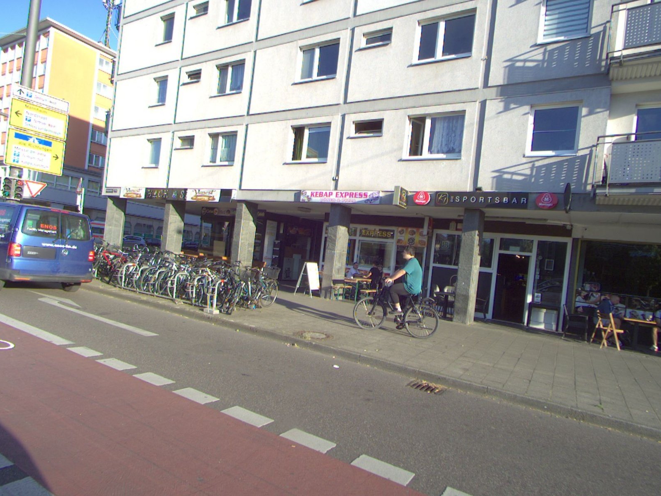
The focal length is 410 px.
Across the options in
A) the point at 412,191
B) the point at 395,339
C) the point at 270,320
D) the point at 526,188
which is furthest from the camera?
the point at 412,191

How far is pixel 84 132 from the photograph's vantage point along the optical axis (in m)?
48.1

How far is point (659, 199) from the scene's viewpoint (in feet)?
29.1

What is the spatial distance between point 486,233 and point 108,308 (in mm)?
11120

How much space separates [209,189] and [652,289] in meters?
19.2

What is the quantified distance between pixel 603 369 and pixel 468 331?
3135 mm

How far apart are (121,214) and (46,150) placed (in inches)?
169

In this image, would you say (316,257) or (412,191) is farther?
(316,257)

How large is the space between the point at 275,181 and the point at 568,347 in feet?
33.9

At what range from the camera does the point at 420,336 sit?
28.2ft

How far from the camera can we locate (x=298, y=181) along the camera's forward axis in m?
14.4

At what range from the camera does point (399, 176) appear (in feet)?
40.8

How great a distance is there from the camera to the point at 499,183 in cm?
1093

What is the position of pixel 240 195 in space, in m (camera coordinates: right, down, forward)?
(-3.49, -1.97, 15.85)

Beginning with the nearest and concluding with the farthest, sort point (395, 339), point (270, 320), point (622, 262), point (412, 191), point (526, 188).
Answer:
point (395, 339) < point (270, 320) < point (526, 188) < point (412, 191) < point (622, 262)

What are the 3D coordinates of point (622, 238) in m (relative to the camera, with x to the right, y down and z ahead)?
(8.21, -0.26, 11.62)

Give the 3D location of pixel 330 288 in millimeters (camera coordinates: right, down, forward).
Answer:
(-15, 1296, 13612)

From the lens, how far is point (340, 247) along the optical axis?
13747 millimetres

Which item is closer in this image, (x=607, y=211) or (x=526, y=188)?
(x=607, y=211)

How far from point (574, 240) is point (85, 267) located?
1331 cm

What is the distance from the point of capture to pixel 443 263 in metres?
15.5

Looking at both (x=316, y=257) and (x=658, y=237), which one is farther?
(x=316, y=257)

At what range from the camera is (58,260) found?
9.15 m
